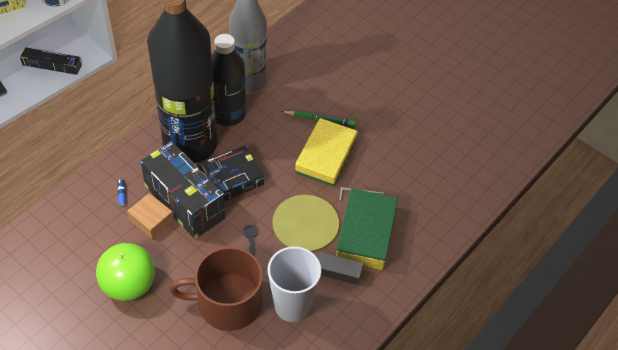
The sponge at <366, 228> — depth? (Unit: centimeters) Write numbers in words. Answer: one hundred twenty-eight centimetres
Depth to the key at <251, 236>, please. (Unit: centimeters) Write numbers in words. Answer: one hundred thirty centimetres
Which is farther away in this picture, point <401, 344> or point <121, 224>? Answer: point <401, 344>
